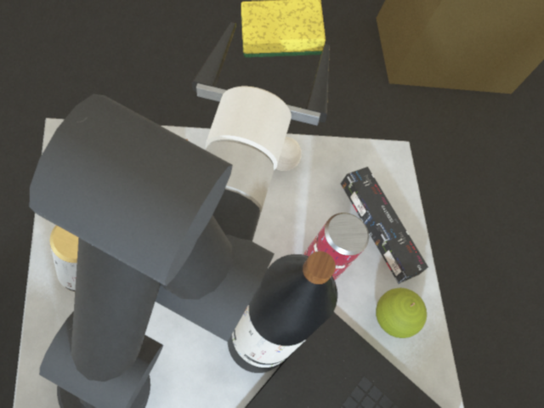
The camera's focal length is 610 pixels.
How far off is the sponge seen at <282, 28> from whoever took this picture (inches)? Round it.
Answer:
Estimated at 25 inches.
Looking at this photo, what's the depth of the can seen at <341, 240> (inches)? Round it.
Answer:
34 inches from the camera.
Depth of the point at <252, 361> from the viewer (inches)? Round it.
Answer:
About 32 inches.
Depth to the bottle seen at <285, 310>, please. (Unit: inches) Round it.
Answer:
Looks like 26 inches.
Range to the box seen at <383, 225> (inches)? Round it.
Answer:
The box seen at <383, 225> sits about 39 inches away.
